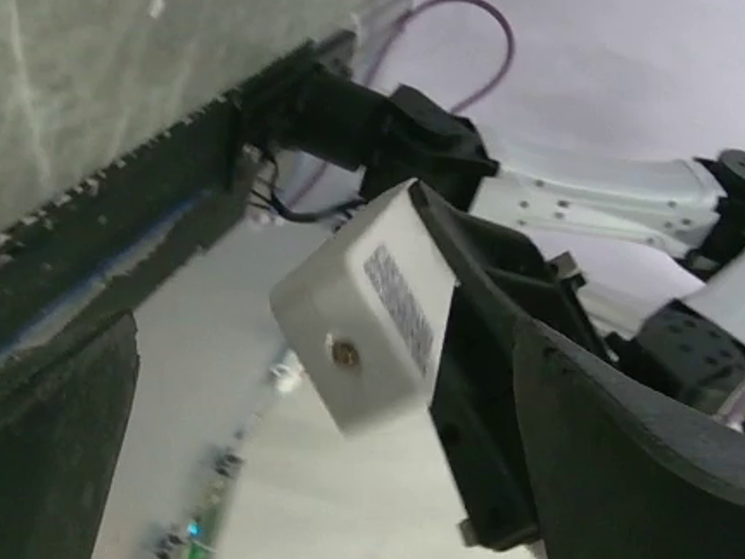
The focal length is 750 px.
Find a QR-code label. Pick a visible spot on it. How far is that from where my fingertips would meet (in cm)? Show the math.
Where the fingertips would meet: pixel (321, 331), depth ≈ 14.9 cm
QR-code label: pixel (382, 272), depth ≈ 15.9 cm
Forward = object depth - fingertip depth = 15.9 - 14.9 = 1.0 cm
Right of the fingertips ≈ 1.3 cm
Down from the fingertips ≈ -1.1 cm
Total distance = √(forward² + right² + down²) = √(1.0² + 1.3² + (-1.1)²) = 2.0 cm
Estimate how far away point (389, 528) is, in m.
1.480
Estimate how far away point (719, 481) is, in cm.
7.1
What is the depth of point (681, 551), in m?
0.075
